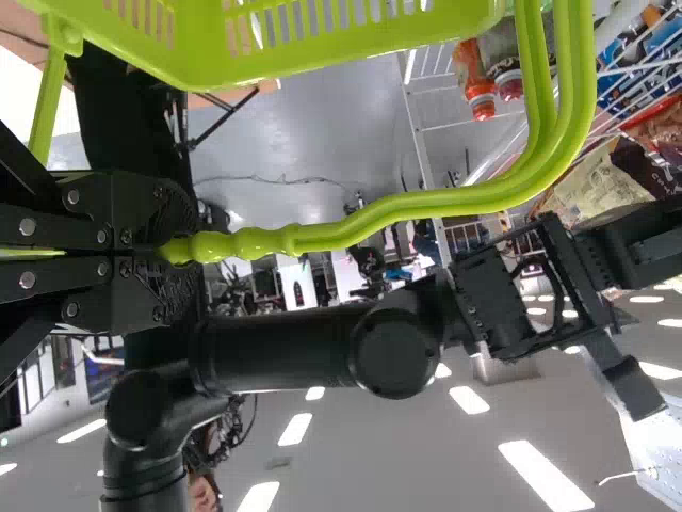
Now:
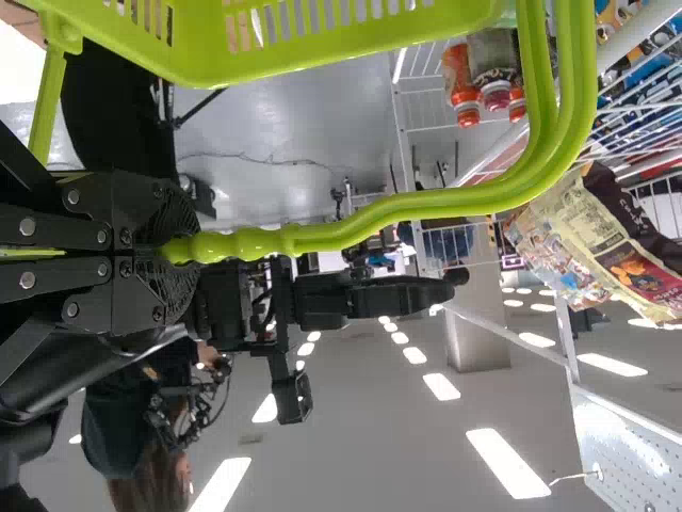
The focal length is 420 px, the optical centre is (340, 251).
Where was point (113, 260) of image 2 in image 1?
on the gripper
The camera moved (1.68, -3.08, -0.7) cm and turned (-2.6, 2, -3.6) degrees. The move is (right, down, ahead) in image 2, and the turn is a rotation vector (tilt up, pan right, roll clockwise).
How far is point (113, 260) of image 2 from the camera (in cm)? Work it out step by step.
Match in image 1: it moves with the camera, so can't triangulate
Depth ≈ 15.0 cm
